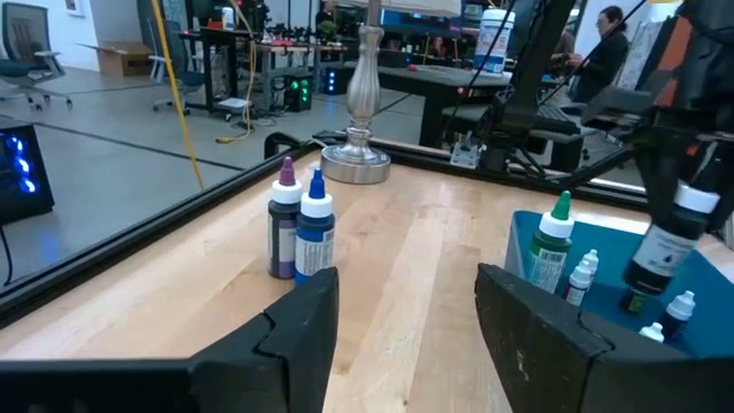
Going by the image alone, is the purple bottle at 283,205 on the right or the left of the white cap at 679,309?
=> left
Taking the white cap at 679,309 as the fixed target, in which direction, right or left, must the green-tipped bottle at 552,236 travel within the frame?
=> right
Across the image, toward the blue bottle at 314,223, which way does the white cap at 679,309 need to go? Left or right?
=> left
